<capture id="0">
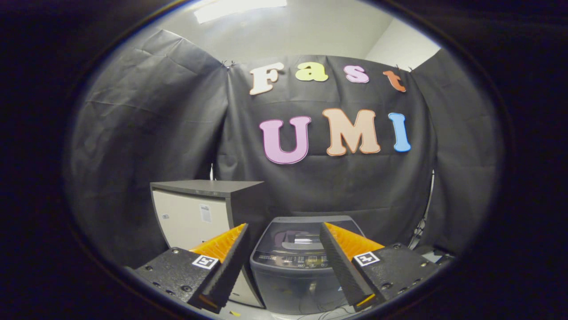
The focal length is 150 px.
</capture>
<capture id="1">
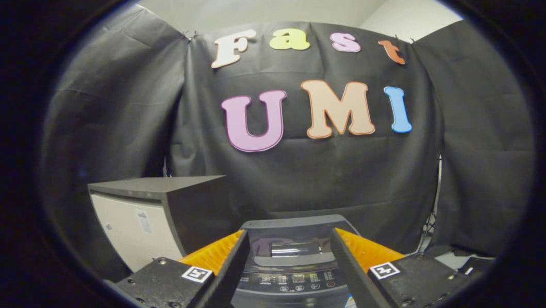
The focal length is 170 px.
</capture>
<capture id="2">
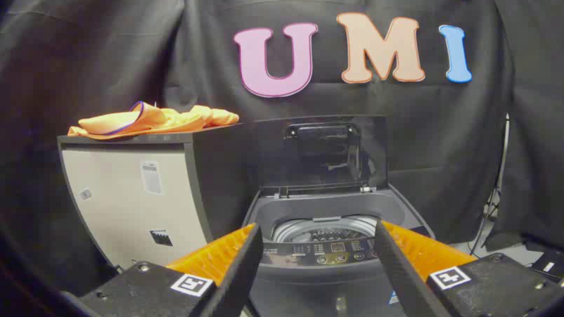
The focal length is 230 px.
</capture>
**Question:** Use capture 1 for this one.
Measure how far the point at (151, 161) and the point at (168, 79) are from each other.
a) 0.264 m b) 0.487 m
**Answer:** b

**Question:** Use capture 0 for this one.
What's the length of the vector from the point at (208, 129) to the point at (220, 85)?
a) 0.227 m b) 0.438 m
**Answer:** b

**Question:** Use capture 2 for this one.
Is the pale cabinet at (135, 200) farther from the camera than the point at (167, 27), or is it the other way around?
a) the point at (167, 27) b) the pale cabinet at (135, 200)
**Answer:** a

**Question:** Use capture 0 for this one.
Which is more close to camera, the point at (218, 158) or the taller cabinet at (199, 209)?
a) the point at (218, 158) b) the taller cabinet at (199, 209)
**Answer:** b

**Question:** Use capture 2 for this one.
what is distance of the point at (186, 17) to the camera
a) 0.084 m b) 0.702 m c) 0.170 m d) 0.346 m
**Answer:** b

